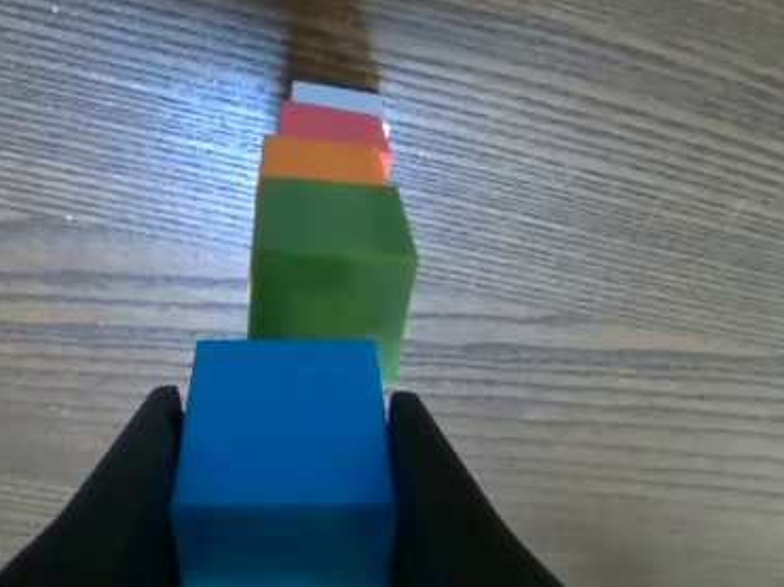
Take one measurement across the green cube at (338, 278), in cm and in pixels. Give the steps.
Real size ≈ 2.7 cm
Opposite edges: (252, 270), (412, 286)
Apparent size = sqrt((412 - 252)^2 + (286 - 270)^2) = 161 px
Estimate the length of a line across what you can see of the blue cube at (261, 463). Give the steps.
Real size ≈ 2.4 cm
Opposite edges: (178, 463), (389, 463)
Apparent size = 389 - 178 = 211 px
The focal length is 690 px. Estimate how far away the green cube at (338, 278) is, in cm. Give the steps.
Depth = focal length * real size / apparent size = 690 * 2.7 / 161 = 11.6 cm
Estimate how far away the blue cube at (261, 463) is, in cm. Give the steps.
Depth = focal length * real size / apparent size = 690 * 2.4 / 211 = 7.8 cm
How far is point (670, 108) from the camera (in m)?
0.205
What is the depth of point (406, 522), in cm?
7.2
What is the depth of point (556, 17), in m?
0.193
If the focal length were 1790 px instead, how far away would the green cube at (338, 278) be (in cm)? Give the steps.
Depth = focal length * real size / apparent size = 1790 * 2.7 / 161 = 30.0 cm
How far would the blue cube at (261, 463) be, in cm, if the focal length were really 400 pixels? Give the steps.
Depth = focal length * real size / apparent size = 400 * 2.4 / 211 = 4.5 cm
